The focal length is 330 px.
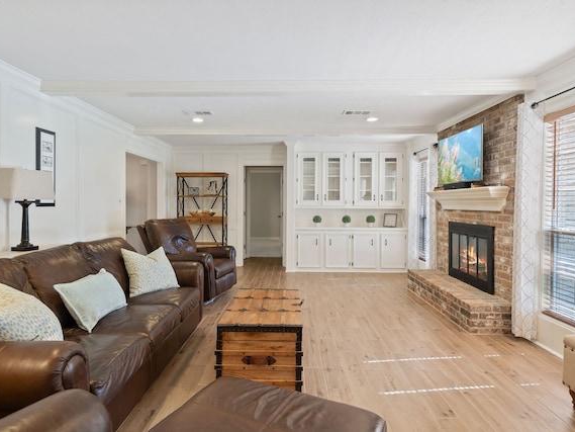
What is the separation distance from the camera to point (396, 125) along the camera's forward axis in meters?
4.89

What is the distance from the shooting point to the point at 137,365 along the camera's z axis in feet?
6.00

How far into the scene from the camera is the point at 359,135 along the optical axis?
5.09 meters

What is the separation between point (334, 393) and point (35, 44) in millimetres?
3225

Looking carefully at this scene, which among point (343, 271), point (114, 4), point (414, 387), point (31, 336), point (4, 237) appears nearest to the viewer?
point (31, 336)

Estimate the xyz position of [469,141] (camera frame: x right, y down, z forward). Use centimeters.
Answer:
(202, -83, 378)

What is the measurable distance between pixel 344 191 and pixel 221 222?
7.89 ft

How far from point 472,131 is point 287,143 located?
3.06m

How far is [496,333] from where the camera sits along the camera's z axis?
3.24 metres

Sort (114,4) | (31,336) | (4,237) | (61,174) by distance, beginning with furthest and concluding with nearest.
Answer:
(61,174)
(4,237)
(114,4)
(31,336)

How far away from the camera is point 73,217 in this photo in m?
3.62

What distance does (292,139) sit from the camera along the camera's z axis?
586 cm

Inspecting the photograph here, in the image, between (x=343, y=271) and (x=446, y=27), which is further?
(x=343, y=271)

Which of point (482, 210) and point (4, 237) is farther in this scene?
point (482, 210)

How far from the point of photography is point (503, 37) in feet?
7.55

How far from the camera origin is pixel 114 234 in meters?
4.46

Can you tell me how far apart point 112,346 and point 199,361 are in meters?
0.97

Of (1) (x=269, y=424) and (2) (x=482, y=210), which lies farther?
(2) (x=482, y=210)

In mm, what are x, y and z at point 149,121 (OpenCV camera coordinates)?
(-1944, -1318, 4638)

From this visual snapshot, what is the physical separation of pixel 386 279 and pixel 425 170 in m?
1.95

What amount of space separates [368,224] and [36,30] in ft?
18.1

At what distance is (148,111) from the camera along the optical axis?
13.5 feet

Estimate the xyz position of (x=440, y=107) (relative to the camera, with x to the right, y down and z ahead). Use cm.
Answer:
(178, -126, 395)
